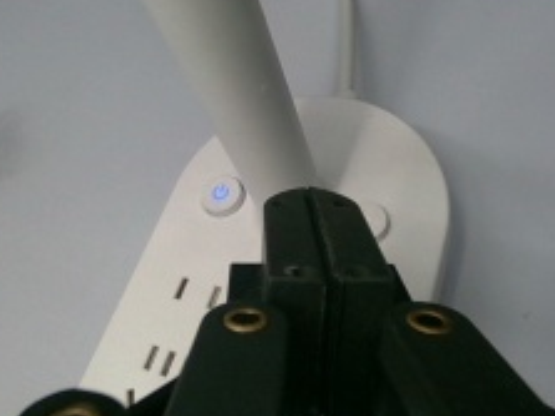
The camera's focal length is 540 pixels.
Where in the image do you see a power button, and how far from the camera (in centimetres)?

222,195, 19 centimetres

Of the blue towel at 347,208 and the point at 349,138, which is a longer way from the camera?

Blue towel not visible.

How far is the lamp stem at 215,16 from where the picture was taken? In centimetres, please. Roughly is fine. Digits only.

10

